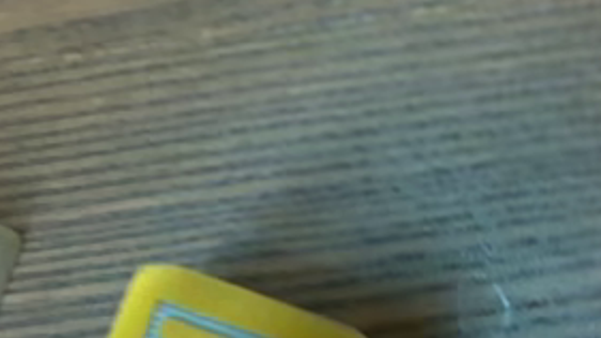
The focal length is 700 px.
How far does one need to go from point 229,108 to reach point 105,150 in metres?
0.023

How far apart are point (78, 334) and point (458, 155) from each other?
2.70 inches

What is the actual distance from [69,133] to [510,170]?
7.5 cm

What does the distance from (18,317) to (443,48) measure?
85 millimetres

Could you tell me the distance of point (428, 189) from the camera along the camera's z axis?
0.371ft

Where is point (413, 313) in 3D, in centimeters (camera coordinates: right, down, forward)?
(1.7, 2.2, 10.8)

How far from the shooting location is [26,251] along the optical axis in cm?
11.7

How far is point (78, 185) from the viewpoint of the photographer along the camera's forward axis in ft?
0.390

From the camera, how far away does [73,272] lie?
0.377 ft

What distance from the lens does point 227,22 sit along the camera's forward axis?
124 millimetres

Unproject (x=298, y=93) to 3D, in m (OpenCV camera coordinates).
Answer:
(0.000, -0.013, 0.120)

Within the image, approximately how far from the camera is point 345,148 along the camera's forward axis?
0.116 meters

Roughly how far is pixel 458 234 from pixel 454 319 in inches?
0.52

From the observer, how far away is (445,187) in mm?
113

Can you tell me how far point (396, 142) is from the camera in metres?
0.116

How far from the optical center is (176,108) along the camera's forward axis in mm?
121

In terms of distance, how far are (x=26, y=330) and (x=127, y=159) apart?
3.3 centimetres

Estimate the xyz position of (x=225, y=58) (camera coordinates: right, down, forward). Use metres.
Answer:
(-0.013, -0.020, 0.123)
